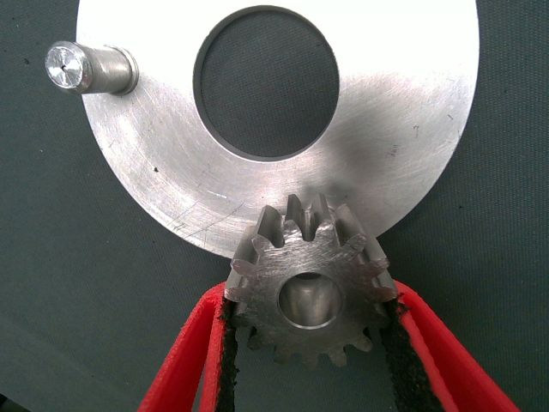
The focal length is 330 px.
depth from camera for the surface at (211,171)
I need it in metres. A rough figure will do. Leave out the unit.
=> 0.12
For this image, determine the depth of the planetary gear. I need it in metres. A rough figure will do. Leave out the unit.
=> 0.09
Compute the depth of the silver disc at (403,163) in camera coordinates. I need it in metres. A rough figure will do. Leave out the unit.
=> 0.11
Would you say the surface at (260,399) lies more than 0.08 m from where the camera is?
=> Yes
